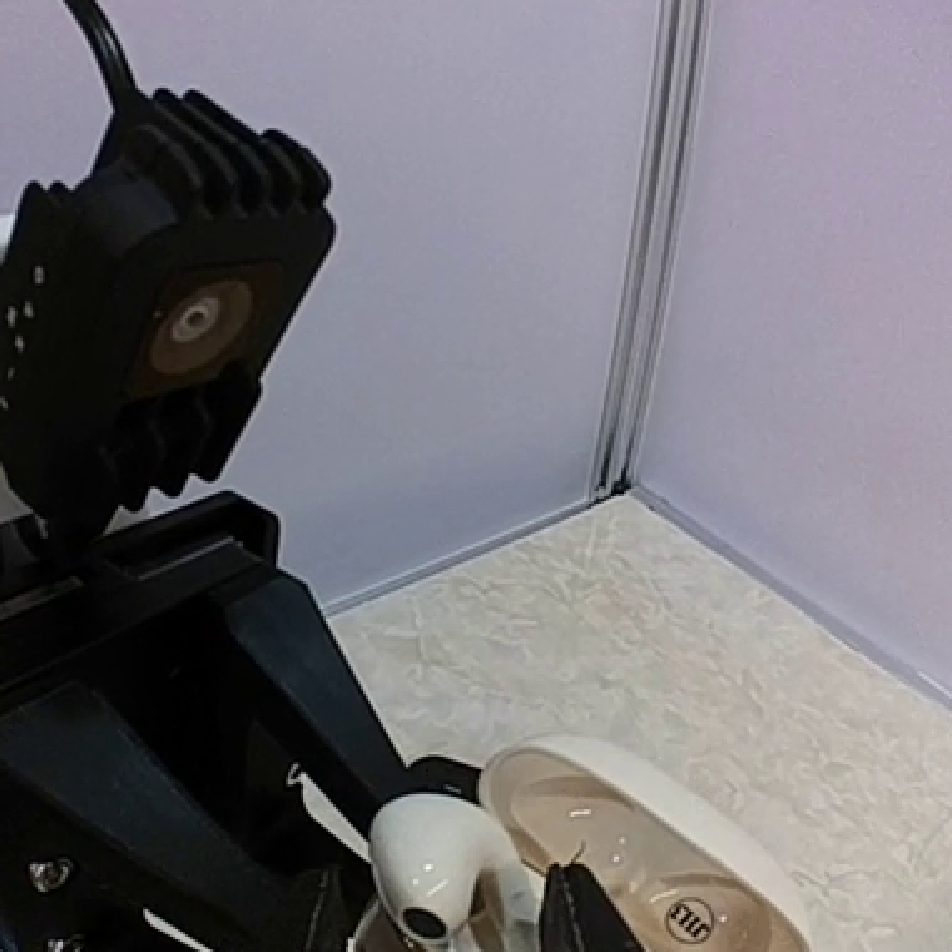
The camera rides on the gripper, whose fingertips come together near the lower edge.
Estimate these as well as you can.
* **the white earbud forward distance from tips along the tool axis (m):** 0.009
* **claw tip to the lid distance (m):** 0.035
